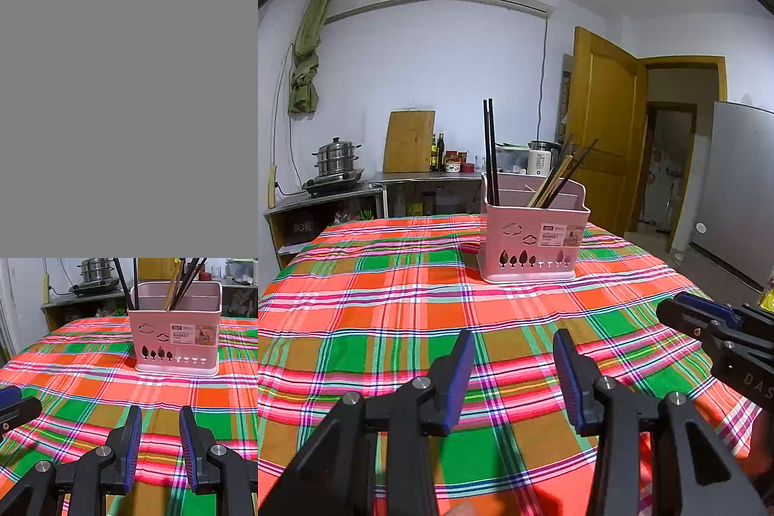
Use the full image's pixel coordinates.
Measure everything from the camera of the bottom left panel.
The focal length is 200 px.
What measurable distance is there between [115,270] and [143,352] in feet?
4.89

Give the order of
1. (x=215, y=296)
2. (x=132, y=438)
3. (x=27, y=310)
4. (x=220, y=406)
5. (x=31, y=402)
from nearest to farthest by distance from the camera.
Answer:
(x=132, y=438), (x=31, y=402), (x=220, y=406), (x=215, y=296), (x=27, y=310)

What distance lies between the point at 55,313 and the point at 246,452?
5.413 ft

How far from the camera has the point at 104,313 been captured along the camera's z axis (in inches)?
54.32

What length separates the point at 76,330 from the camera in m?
0.61

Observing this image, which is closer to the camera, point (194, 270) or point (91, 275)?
point (194, 270)

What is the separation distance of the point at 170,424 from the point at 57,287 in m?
1.68

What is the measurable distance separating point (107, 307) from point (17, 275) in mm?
729

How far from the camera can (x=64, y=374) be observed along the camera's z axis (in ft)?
1.21

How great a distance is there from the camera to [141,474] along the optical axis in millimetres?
188

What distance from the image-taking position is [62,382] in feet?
1.13

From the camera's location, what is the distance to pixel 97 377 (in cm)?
34.6

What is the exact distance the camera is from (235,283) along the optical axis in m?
1.12

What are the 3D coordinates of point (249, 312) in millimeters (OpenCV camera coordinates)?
(987, -608, 1369)

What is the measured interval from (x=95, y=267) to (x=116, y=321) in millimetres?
953

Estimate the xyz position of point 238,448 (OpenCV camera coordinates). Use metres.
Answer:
(0.113, 0.070, 0.186)

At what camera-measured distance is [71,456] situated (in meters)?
0.22

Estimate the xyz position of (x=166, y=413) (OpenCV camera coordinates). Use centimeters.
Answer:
(4.7, 3.4, 25.4)

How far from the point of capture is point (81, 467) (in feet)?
0.24

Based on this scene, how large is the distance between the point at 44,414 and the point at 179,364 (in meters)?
0.23

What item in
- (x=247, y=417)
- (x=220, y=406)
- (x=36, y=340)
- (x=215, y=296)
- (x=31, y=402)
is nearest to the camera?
(x=31, y=402)

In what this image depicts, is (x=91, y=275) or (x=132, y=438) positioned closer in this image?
(x=132, y=438)
